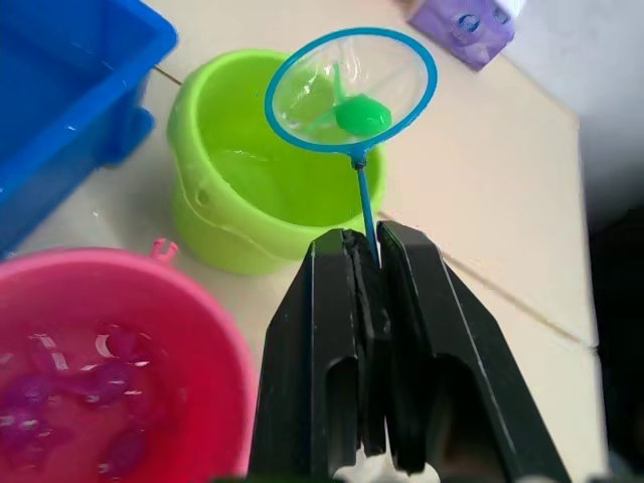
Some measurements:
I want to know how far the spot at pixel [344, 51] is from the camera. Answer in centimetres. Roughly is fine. 17
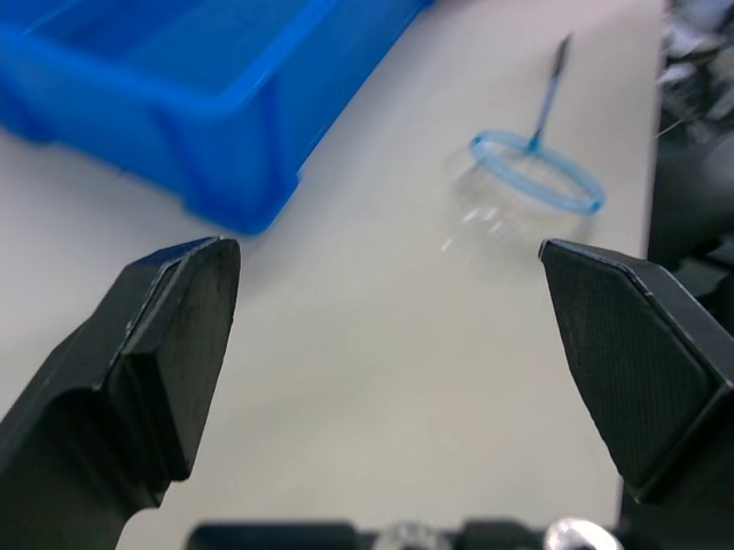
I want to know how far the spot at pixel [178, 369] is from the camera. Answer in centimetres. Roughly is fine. 6
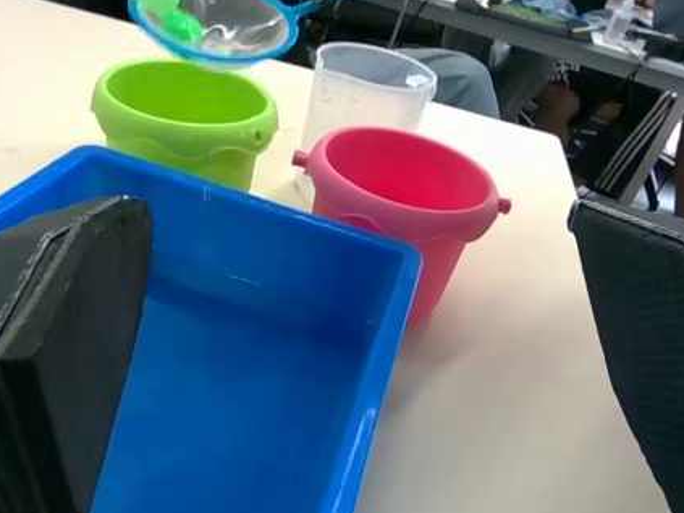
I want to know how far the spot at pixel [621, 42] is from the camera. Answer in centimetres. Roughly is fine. 117
